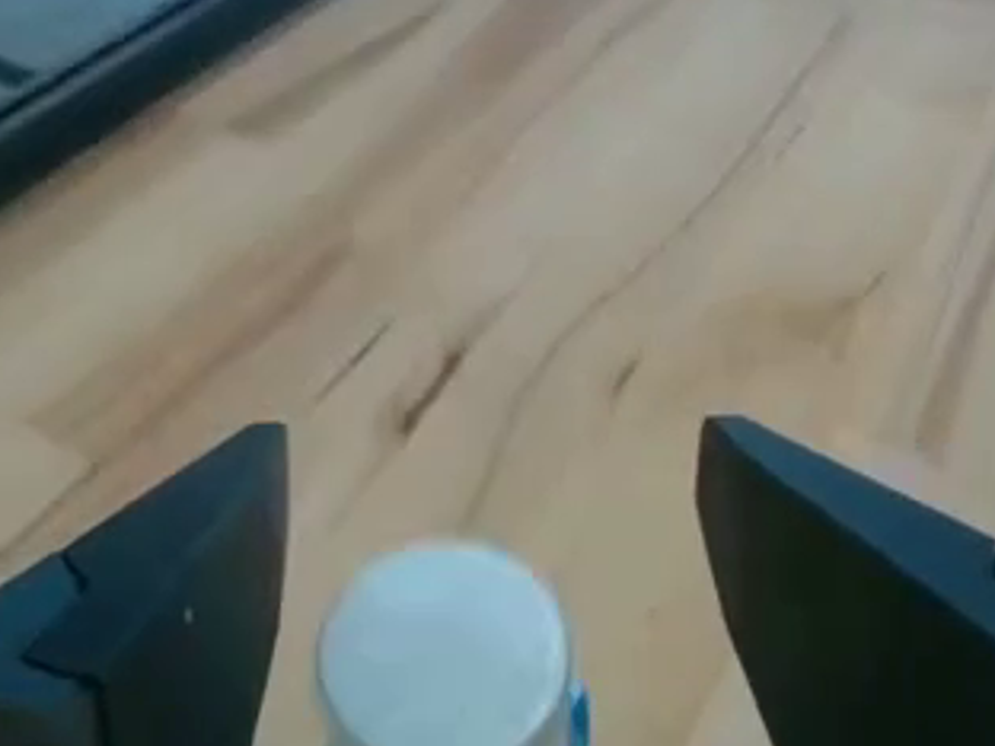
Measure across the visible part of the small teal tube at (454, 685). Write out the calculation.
Actual size ≈ 2.3 cm
Edges: (317, 685), (582, 685)
Size in pixels = 582 − 317 = 265 px
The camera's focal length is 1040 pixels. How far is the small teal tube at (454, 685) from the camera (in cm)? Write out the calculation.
Distance = focal length × actual size ÷ size in pixels = 1040 × 2.3 ÷ 265 = 9.0 cm
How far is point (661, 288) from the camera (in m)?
0.25
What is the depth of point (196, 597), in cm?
7.2
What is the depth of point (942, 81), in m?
0.32
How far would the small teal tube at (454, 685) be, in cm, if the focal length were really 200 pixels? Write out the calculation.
Distance = focal length × actual size ÷ size in pixels = 200 × 2.3 ÷ 265 = 1.7 cm
